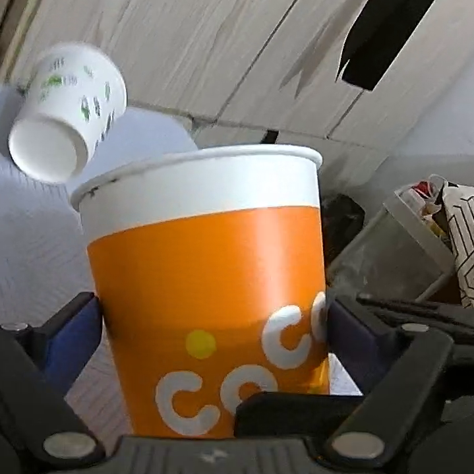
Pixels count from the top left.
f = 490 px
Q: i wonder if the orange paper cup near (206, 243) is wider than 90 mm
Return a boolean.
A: false
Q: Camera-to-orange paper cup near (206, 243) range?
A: 116 mm
